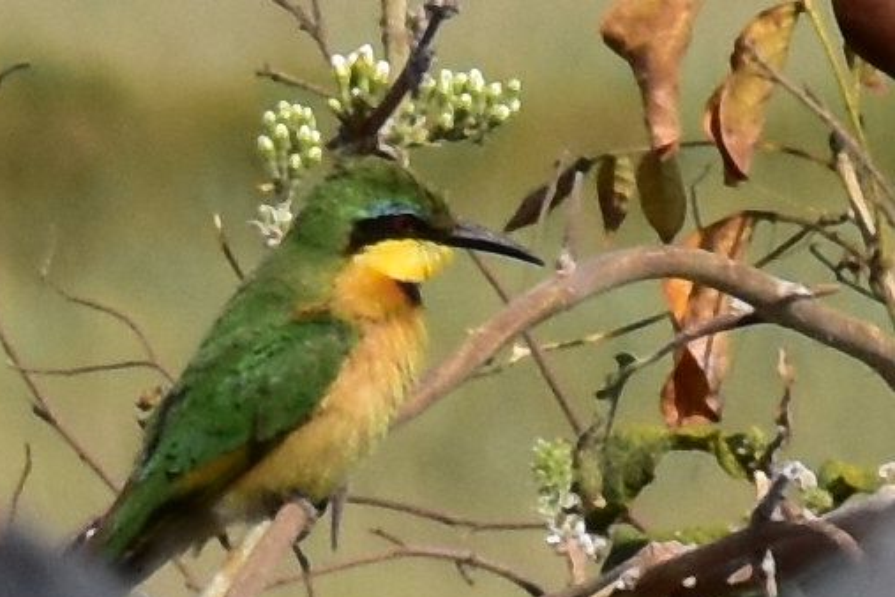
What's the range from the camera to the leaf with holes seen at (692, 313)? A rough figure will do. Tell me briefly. Roughly 512 mm from the viewpoint.
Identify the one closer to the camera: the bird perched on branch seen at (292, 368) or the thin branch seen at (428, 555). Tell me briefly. The closer one is the thin branch.
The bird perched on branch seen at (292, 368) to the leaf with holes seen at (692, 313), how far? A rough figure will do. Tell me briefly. Approximately 104 mm.
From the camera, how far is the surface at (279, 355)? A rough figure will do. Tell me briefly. Estimated at 584 mm.
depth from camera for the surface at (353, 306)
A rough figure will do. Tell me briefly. The camera is 593 mm from the surface at (353, 306).
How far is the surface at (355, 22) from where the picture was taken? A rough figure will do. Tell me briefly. The surface at (355, 22) sits about 779 mm away.
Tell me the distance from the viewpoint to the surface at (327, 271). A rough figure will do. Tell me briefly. About 600 mm.
